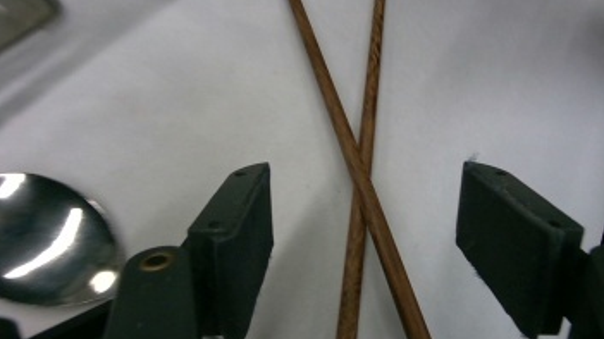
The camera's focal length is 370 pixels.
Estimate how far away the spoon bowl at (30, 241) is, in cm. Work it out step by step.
Real span: about 4.0 cm
Edge pixels: (47, 178), (47, 305)
Span in pixels = 305 - 178 = 127 px
Depth = focal length * real span / span in pixels = 370 * 4.0 / 127 = 11.7 cm
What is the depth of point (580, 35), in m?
0.206
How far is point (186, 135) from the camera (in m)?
0.146
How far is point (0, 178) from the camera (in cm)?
12.1
